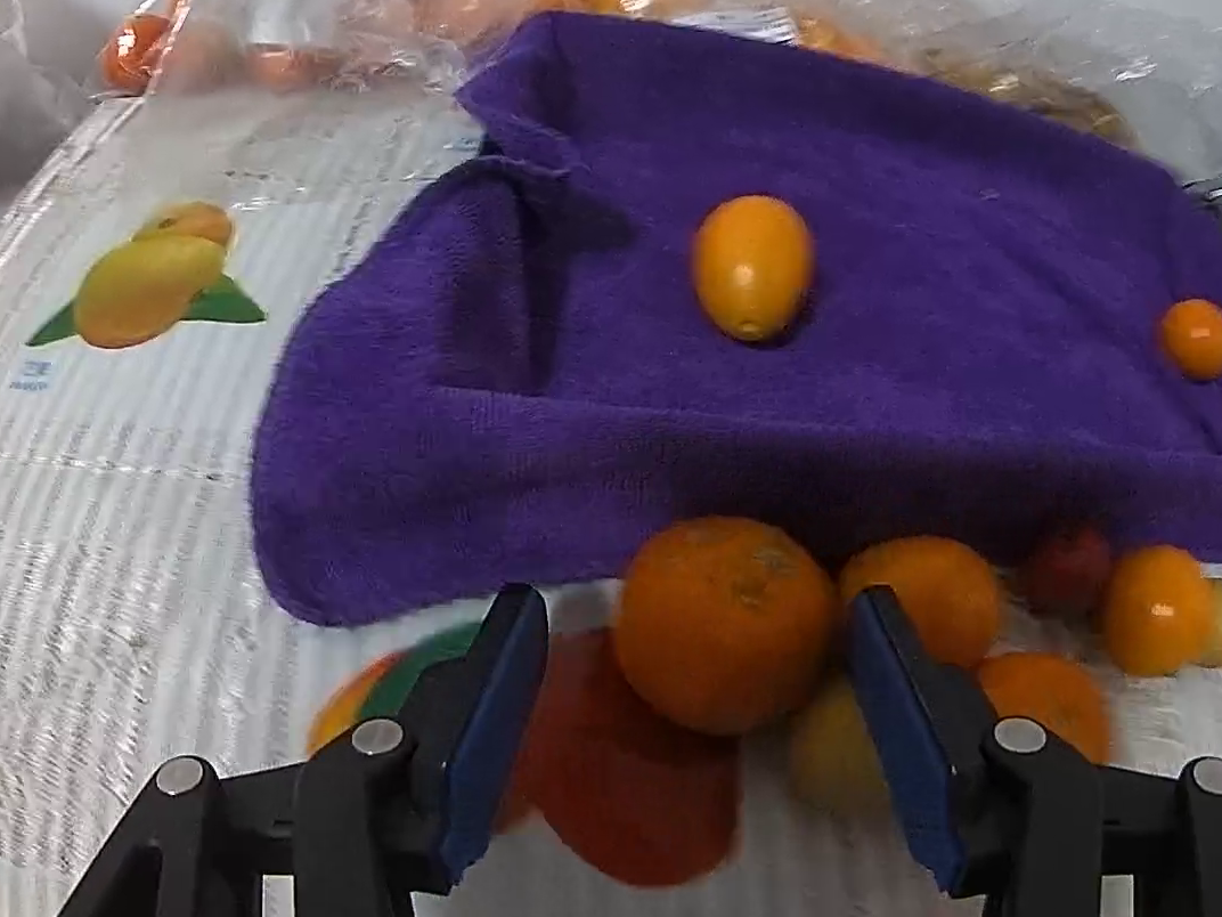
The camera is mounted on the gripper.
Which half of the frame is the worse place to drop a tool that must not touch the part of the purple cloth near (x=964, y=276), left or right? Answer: right
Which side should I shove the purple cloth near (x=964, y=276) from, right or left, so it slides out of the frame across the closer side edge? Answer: left
